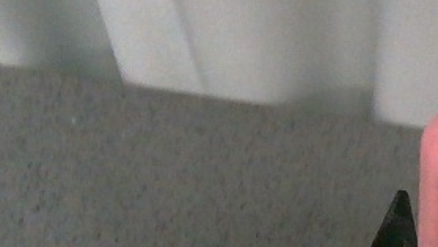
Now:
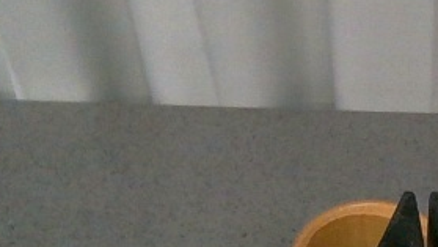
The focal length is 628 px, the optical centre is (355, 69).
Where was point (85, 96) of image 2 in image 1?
[17, 56]
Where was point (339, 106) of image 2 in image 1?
[379, 115]
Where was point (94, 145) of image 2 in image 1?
[15, 153]
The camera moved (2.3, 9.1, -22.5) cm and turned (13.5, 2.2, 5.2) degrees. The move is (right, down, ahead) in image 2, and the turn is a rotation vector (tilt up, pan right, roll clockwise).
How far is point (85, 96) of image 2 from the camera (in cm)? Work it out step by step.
In image 1: (17, 56)
Lens distortion: small
Without the rotation = (17, 56) rotated by (-13.5, -2.2, -5.2) degrees = (-18, 241)
Parallax in y = 241 - 96 = 145 px
Pixels from centre = 241 - 69 = 172 px
Depth = (focal length * move down - pixels from centre * move ahead) / parallax = (628 * 9.1 - 172 * (-22.5)) / 145 = (5714.8 - (-3870)) / 145 = 9584.8 / 145 = 66.1 cm
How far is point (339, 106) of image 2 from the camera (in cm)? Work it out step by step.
In image 1: (379, 115)
Lens distortion: small
Without the rotation = (379, 115) rotated by (-13.5, -2.2, -5.2) degrees = (367, 268)
Parallax in y = 268 - 106 = 162 px
Pixels from centre = 268 - 69 = 199 px
Depth = (focal length * move down - pixels from centre * move ahead) / parallax = (628 * 9.1 - 199 * (-22.5)) / 162 = (5714.8 - (-4477.5)) / 162 = 10192.3 / 162 = 62.9 cm
